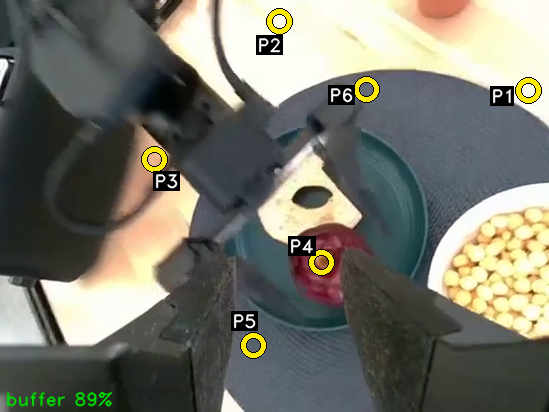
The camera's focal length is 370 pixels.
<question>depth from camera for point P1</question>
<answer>About 34.7 cm.</answer>
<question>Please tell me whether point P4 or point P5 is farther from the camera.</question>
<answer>I think point P5.</answer>
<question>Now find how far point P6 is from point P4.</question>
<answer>20.9 cm</answer>
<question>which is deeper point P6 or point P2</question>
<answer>Point P2 is the more distant one.</answer>
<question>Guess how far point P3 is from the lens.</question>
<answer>I'd say 48.9 cm.</answer>
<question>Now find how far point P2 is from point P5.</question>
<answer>Just about 38.7 cm.</answer>
